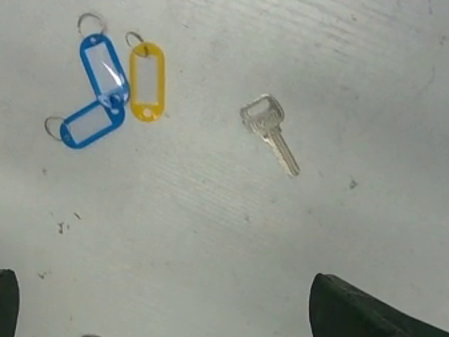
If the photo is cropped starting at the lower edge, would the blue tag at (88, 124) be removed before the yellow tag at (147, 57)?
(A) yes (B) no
(A)
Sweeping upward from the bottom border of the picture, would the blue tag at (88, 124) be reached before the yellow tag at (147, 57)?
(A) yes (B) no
(A)
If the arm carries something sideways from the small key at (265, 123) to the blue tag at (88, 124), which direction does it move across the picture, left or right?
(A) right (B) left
(B)
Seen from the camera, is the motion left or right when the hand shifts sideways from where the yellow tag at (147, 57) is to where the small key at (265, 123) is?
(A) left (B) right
(B)
